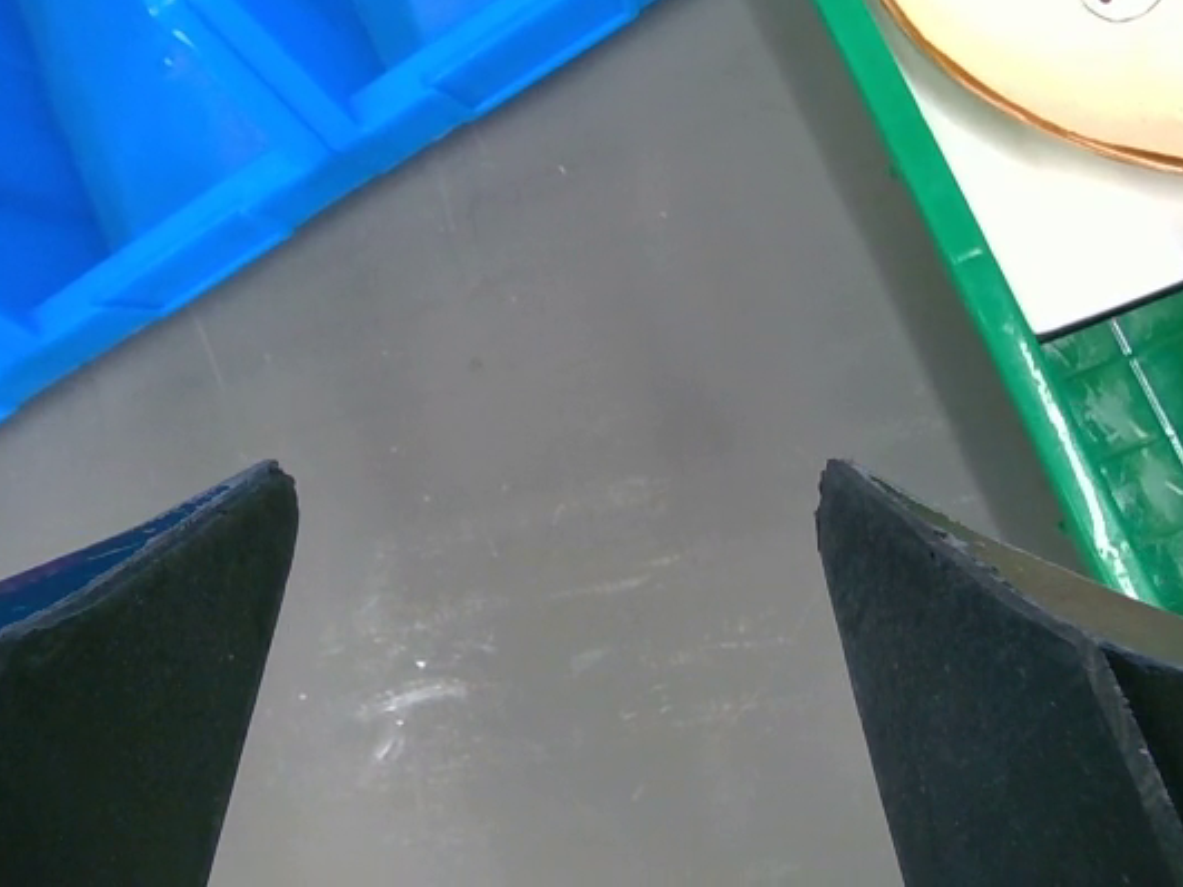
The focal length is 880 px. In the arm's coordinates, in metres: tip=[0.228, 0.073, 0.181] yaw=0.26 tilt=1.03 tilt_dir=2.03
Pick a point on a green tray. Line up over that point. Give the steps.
Green tray: pixel (1152, 408)
Spot straight below the gripper: (710, 474)
Error right in the picture ~ 0.139 m
Error up in the picture ~ 0.021 m
Picture right, in the arm's axes = (cos(yaw), sin(yaw)) = (cos(0.26), sin(0.26)) = (0.966, 0.257)
Picture up, in the arm's axes = (-sin(yaw), cos(yaw)) = (-0.257, 0.966)
Move = error right * picture right + error up * picture up = 0.139 * (0.966, 0.257) + 0.021 * (-0.257, 0.966) = (0.129, 0.056) m
New position = tip + move = (0.228, 0.073) + (0.129, 0.056) = (0.357, 0.129) m
Distance to move = sqrt(0.129**2 + 0.056**2) = 0.141 m
Already lined up (within 0.02 m)? 0.141 >= 0.02, so no
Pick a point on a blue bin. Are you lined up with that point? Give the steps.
Blue bin: pixel (139, 123)
Spot straight below the gripper: (710, 474)
Error right in the picture ~ -0.251 m
Error up in the picture ~ 0.154 m
Picture right, in the arm's axes = (cos(yaw), sin(yaw)) = (cos(0.26), sin(0.26)) = (0.966, 0.257)
Picture up, in the arm's axes = (-sin(yaw), cos(yaw)) = (-0.257, 0.966)
Move = error right * picture right + error up * picture up = -0.251 * (0.966, 0.257) + 0.154 * (-0.257, 0.966) = (-0.282, 0.084) m
New position = tip + move = (0.228, 0.073) + (-0.282, 0.084) = (-0.054, 0.157) m
Distance to move = sqrt((-0.282)**2 + 0.084**2) = 0.294 m
Lined up (within 0.02 m)? 0.294 >= 0.02, so no
